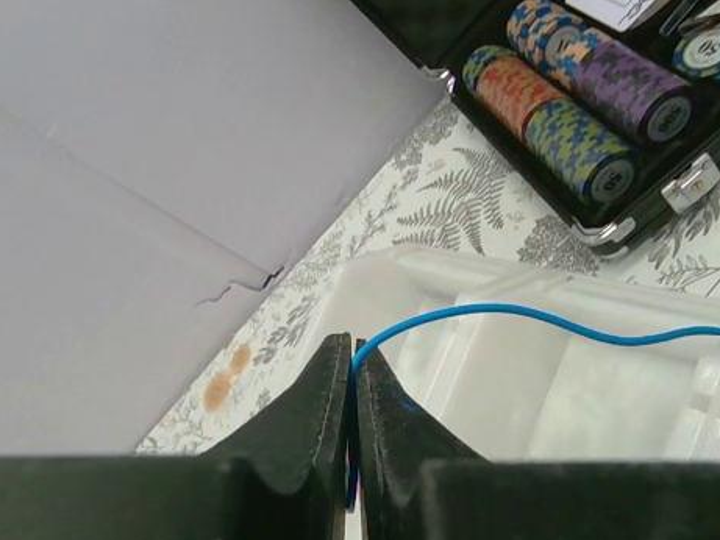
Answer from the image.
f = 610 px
Along the viewing direction, how far away is the spot at pixel <534, 227>? Tell me briefly.
Somewhere near 0.404 m.
In this picture, how far from the camera is the spot at pixel <594, 52>? Answer in a sentence.
I'd estimate 0.367 m.
depth of the spot at pixel <662, 25>
Tell me briefly.
Maybe 0.375 m.
